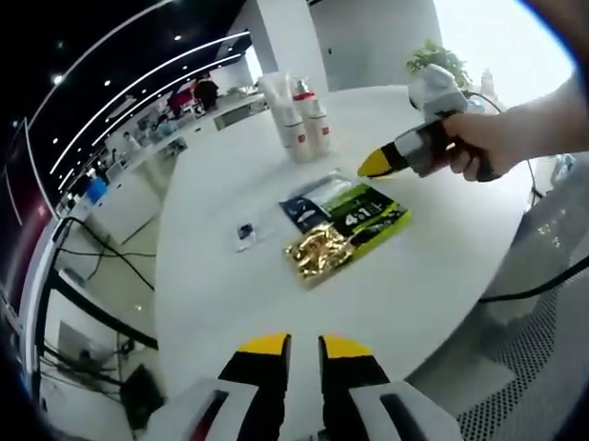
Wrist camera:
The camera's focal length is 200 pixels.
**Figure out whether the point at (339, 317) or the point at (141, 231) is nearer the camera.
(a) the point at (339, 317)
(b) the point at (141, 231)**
(a) the point at (339, 317)

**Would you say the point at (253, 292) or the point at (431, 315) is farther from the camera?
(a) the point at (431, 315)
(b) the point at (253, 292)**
(b) the point at (253, 292)

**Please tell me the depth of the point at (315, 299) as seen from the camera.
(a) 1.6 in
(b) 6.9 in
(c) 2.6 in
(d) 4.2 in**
(b) 6.9 in

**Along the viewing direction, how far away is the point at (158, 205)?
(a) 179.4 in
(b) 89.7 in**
(b) 89.7 in

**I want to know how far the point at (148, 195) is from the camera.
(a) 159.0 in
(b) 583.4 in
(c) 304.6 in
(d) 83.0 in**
(d) 83.0 in

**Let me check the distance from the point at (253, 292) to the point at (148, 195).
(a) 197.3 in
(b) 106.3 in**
(b) 106.3 in

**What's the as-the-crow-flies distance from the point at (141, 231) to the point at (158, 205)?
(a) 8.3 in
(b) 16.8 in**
(b) 16.8 in

